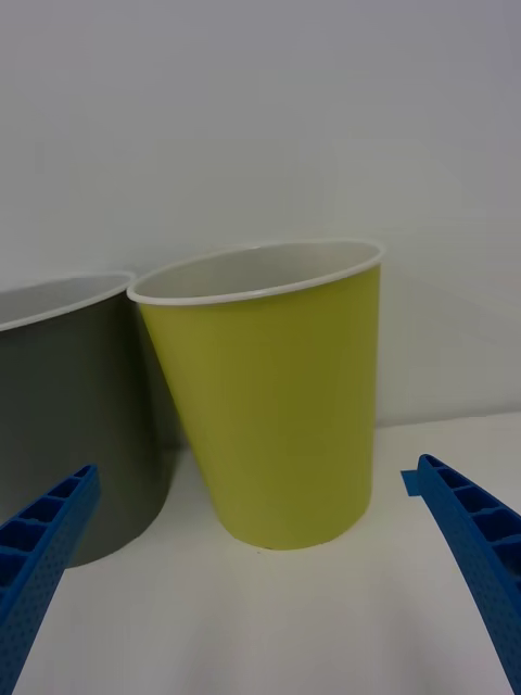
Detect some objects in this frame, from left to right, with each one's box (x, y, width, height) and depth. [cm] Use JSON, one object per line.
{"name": "dark gray paper cup", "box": [0, 273, 169, 291], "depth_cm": 32.2}
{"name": "yellow-green paper cup", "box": [128, 240, 255, 309], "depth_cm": 27.8}

